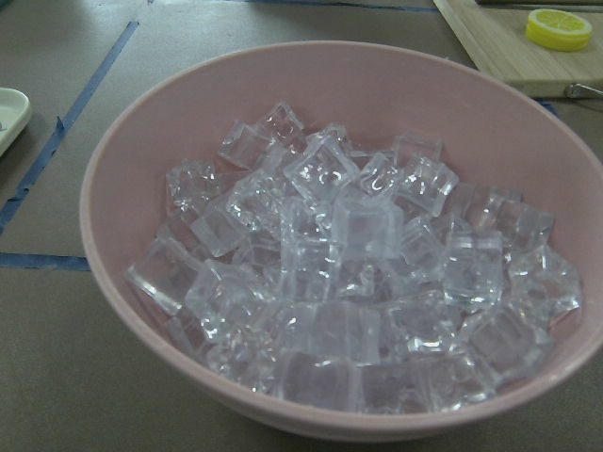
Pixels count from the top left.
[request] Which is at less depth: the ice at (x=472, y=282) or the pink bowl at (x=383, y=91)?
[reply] the ice
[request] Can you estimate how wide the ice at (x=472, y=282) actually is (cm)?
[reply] About 2.3 centimeters.
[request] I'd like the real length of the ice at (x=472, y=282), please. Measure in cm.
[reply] 3.2 centimeters.
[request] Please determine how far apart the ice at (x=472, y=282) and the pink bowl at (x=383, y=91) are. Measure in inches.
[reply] approx 5.0 inches
